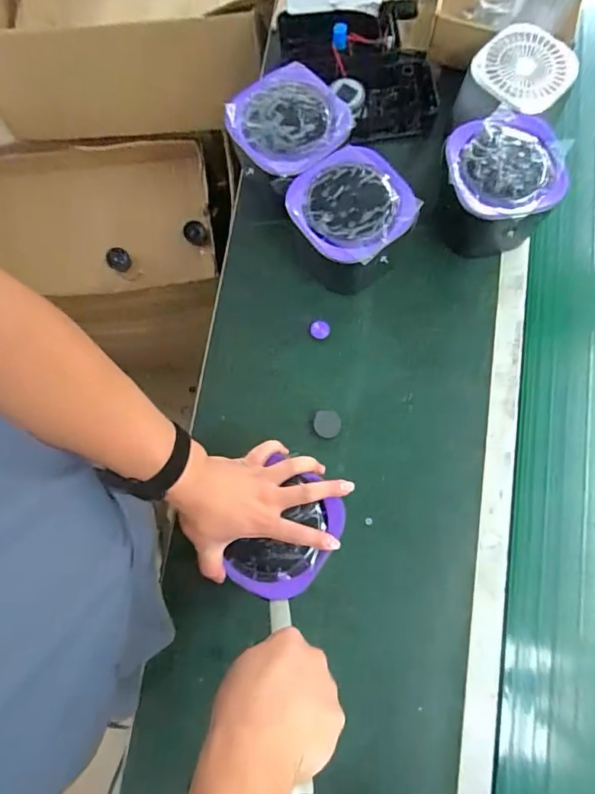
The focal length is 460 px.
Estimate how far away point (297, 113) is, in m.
0.589
